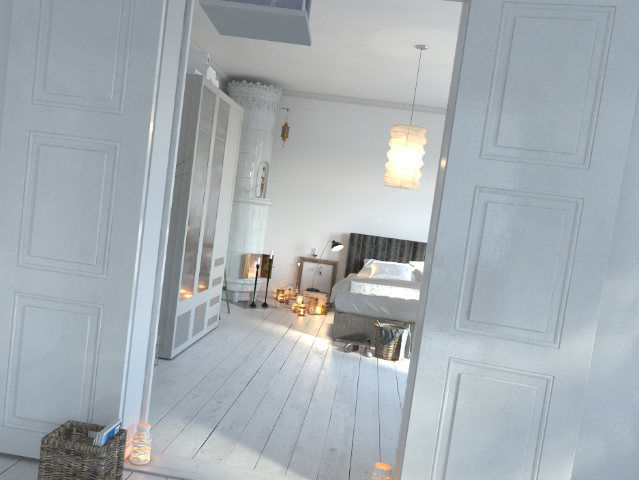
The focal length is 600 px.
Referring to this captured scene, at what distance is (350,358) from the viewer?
5.50m

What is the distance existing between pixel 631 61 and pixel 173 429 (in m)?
2.82

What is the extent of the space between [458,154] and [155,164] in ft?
4.40

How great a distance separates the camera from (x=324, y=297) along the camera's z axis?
780 centimetres

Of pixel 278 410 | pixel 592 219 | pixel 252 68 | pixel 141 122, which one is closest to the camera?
pixel 592 219

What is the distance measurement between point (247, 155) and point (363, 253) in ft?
6.53

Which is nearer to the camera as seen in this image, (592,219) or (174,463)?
(592,219)

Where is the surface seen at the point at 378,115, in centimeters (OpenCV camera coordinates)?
(78, -165, 812)

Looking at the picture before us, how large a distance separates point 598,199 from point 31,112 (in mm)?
2397

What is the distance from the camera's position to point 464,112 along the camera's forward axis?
249 cm

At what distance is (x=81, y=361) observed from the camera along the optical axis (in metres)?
2.68

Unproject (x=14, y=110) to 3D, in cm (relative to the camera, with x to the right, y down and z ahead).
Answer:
(-133, -57, 266)

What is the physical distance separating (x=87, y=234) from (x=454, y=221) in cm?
158

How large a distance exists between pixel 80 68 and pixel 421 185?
5.99 m

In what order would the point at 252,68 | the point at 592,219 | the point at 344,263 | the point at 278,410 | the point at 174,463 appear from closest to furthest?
1. the point at 592,219
2. the point at 174,463
3. the point at 278,410
4. the point at 252,68
5. the point at 344,263

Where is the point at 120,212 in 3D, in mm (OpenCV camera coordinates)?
(-867, -118, 2631)

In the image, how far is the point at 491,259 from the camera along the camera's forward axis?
247 cm

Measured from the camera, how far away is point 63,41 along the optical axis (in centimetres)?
262

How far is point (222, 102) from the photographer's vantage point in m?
5.61

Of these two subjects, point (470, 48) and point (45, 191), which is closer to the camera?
point (470, 48)

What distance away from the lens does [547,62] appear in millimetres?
2410

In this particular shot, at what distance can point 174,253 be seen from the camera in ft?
15.1

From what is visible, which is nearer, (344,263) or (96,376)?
(96,376)
